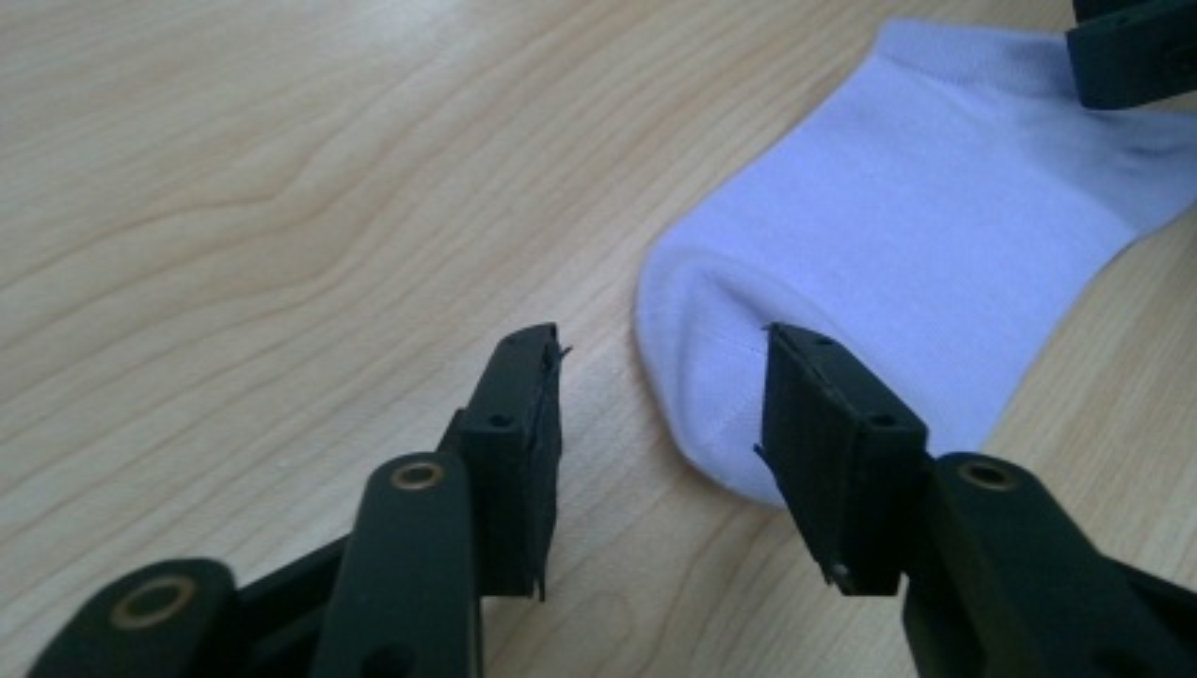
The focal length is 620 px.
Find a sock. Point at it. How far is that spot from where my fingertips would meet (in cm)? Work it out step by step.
Where the fingertips would meet: at (651, 380), depth ≈ 11.4 cm
Sock: at (916, 233), depth ≈ 15.4 cm
Ahead = object depth - fingertip depth = 15.4 - 11.4 = 4.0 cm
Right of the fingertips ≈ 7.1 cm
Down from the fingertips ≈ -3.4 cm
Total distance = √(ahead² + right² + down²) = √(4.0² + 7.1² + (-3.4)²) = 8.8 cm
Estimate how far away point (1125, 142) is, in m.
0.175
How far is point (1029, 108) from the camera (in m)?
0.178
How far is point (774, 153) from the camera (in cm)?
16.2
